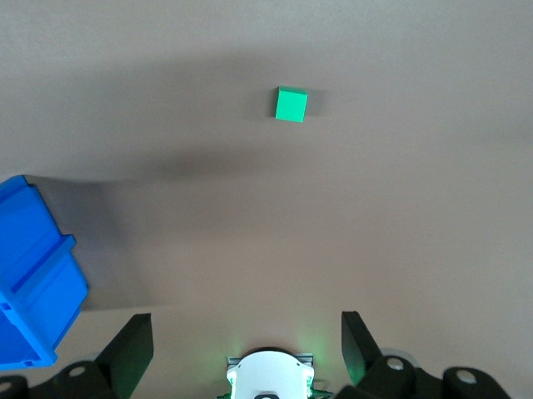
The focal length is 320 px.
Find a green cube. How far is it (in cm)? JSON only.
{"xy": [291, 99], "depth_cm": 39.7}
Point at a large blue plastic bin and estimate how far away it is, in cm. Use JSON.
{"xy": [43, 284], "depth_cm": 48.6}
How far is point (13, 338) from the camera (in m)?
0.514
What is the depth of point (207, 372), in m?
0.727
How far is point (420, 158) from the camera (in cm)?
45.9
